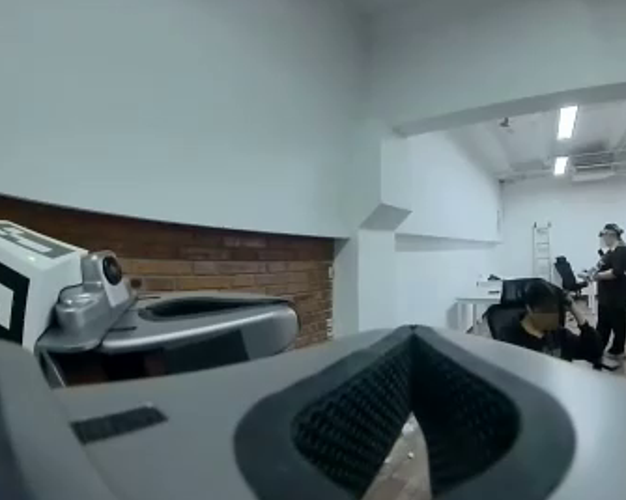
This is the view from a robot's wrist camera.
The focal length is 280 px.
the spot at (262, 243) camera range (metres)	1.5
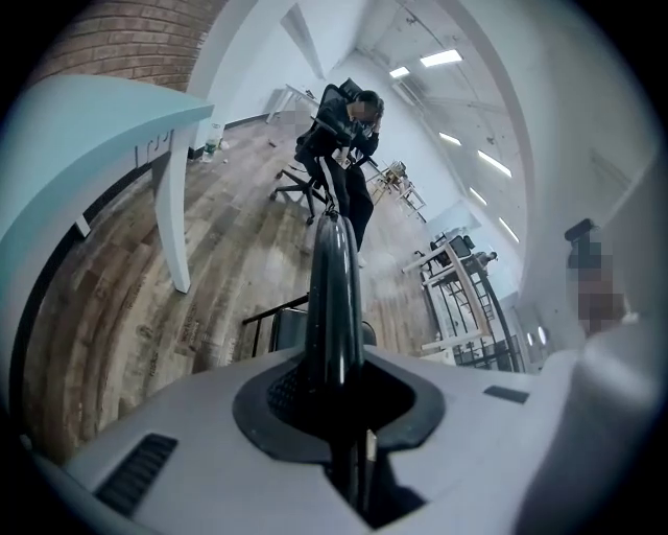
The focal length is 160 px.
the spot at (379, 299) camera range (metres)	1.5
